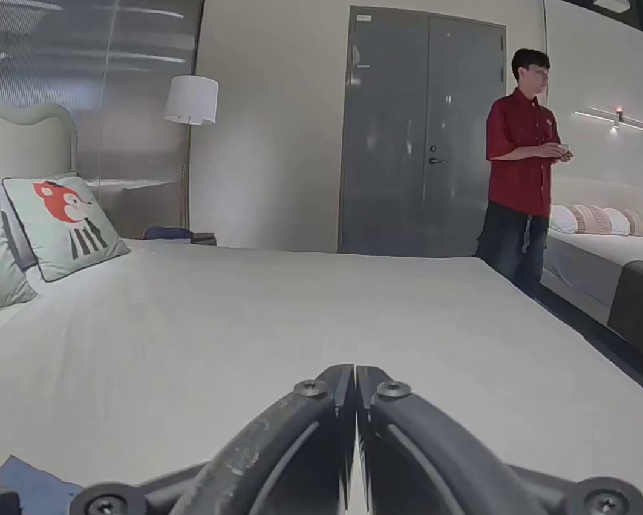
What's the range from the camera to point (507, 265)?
It's 171.6 centimeters away.
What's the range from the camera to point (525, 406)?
It's 44.5 centimeters away.
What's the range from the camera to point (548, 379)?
It's 50.2 centimeters away.
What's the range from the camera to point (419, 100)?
It's 261.6 centimeters away.
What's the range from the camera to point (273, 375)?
It's 55.6 centimeters away.
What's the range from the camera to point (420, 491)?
It's 6.4 centimeters away.
